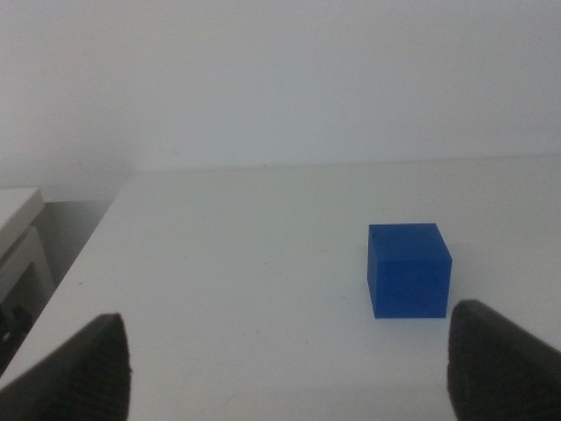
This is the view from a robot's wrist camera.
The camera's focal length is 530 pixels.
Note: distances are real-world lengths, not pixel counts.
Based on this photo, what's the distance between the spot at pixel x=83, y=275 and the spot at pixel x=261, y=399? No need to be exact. 22 cm
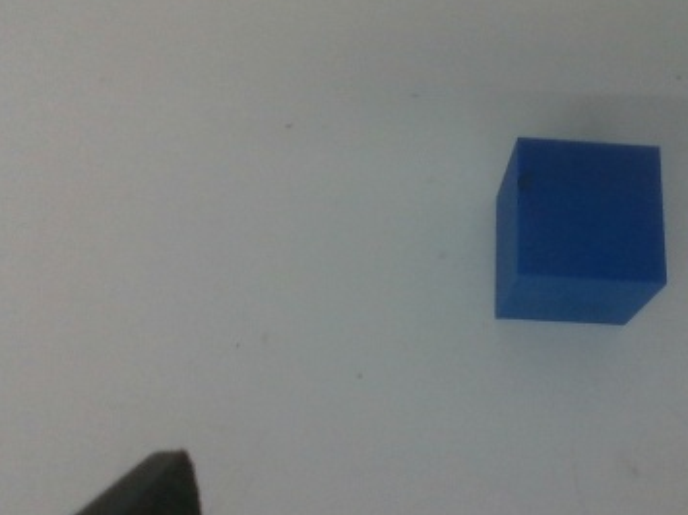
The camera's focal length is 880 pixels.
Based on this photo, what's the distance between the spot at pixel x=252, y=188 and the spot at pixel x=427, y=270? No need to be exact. 8 cm
